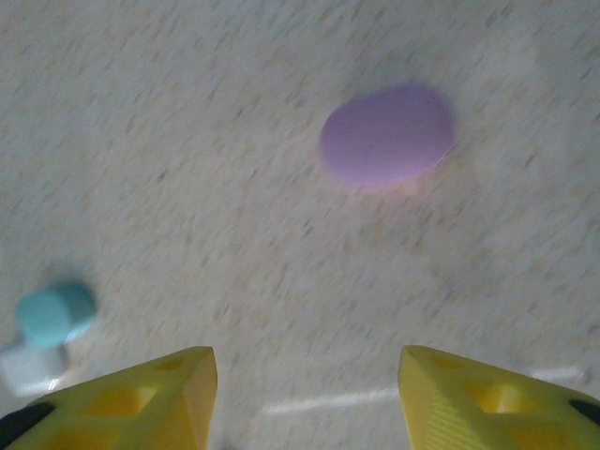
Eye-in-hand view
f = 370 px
- How far away does point (497, 384) sit from the point where this was shot in centimeters? Number only.
= 7.0
- How far away does point (83, 198) sit from the point where this was shot in centimeters? Number only.
= 26.0
- How far away does point (202, 232) sit from the point where this was shot in centimeters? Number only.
= 23.1
- How far away does point (296, 144) sit from the point where this was shot in centimeters? Number only.
= 20.0
- How far away does point (554, 261) sit from the point where this was shot in centimeters? Number only.
= 16.8
